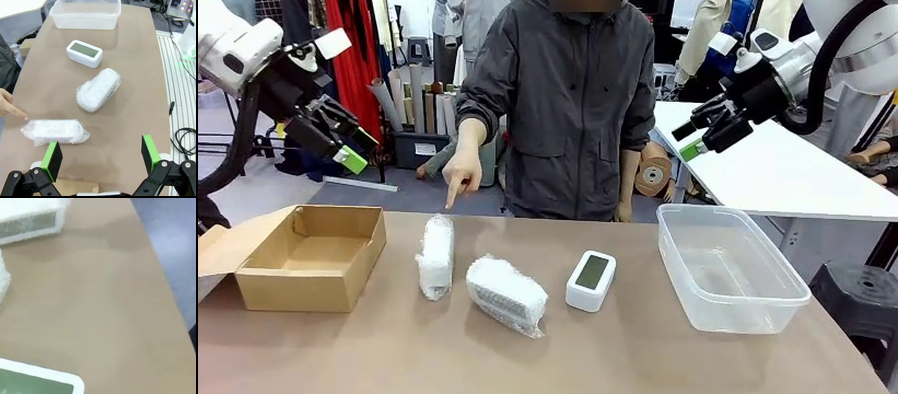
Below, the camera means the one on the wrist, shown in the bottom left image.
[INFO] true distance pixel (90,222) to pixel (28,392) (cm): 37.1
[INFO] pixel (90,222) or pixel (195,360) farther away: pixel (90,222)
[INFO] range to pixel (49,218) (cm): 60.6
[INFO] depth reading for pixel (64,267) (cm): 60.1
[INFO] pixel (28,392) vs pixel (107,305) nearer camera: pixel (28,392)
[INFO] depth of pixel (65,381) (cm): 44.4
[INFO] dist pixel (107,305) to pixel (65,381) (cm): 17.1
